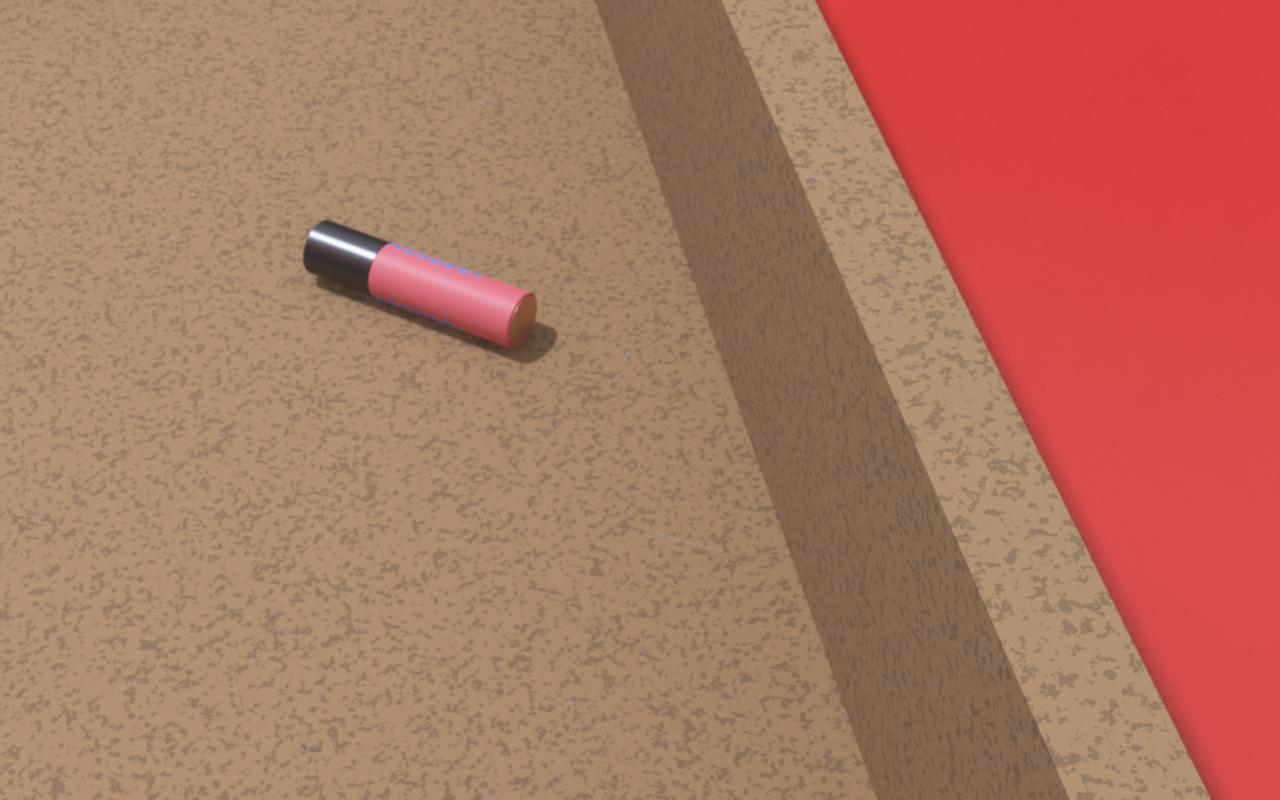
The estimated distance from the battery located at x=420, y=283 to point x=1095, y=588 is 16.2 centimetres.
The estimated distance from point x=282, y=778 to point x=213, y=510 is 5.5 centimetres.
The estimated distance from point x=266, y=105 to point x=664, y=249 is 9.3 centimetres.
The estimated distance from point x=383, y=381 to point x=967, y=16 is 16.2 centimetres.
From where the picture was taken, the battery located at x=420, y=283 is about 33.5 centimetres away.
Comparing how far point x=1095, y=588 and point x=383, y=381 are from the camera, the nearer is point x=1095, y=588.
